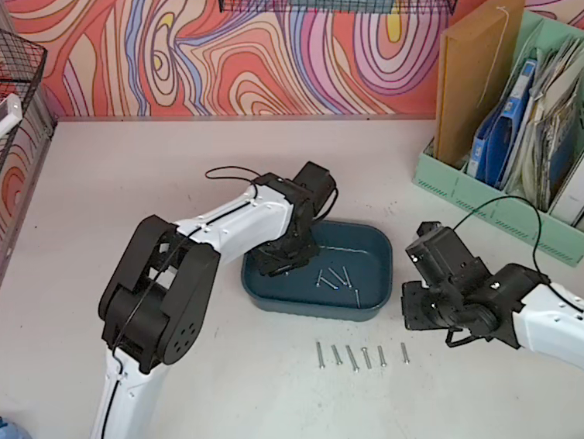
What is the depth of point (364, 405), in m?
0.86
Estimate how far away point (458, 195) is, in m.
1.06
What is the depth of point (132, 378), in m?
0.58
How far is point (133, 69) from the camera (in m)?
1.17
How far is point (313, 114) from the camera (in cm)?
126.4
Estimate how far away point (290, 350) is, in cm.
90.8
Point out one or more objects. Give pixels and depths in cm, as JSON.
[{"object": "brown cardboard folder", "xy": [473, 54], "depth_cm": 88.6}, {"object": "stack of papers in organizer", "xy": [558, 66], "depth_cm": 95.0}, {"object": "blue folder", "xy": [492, 146], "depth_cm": 99.4}, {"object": "green file organizer box", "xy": [551, 132], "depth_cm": 91.0}]
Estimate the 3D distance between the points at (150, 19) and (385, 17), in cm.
44.9
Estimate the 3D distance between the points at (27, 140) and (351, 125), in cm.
69.3
